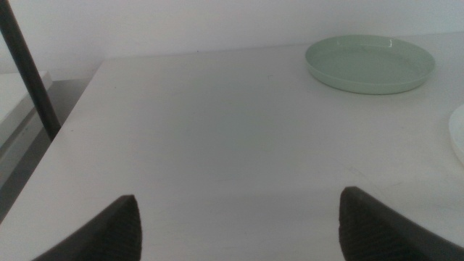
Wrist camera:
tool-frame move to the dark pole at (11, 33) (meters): 0.237 left / 0.043 up / 0.263 forward
